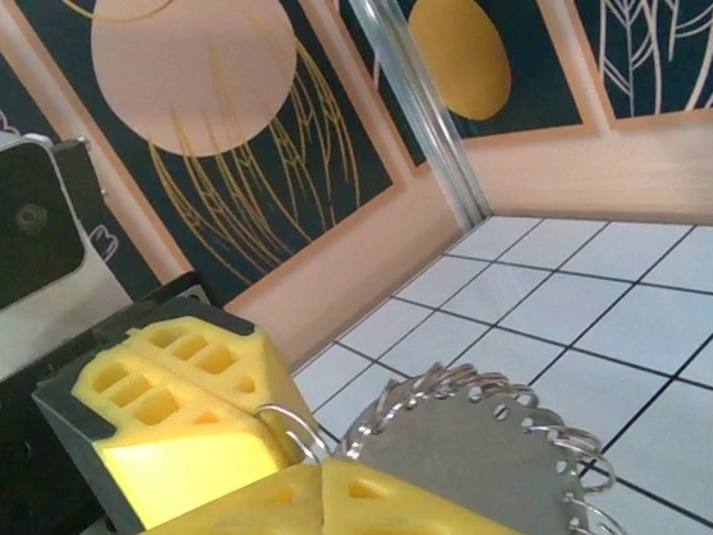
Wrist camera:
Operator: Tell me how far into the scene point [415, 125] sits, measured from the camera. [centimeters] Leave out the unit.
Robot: 87.5
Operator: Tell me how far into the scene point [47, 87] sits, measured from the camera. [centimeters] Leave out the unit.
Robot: 64.9
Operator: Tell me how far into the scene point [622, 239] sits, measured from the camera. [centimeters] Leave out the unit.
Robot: 66.8
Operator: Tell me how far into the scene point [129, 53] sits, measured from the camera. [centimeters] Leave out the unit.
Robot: 68.8
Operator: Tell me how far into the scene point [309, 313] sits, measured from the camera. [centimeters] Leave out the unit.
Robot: 82.9
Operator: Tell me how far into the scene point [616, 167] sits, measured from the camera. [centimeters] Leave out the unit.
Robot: 69.5
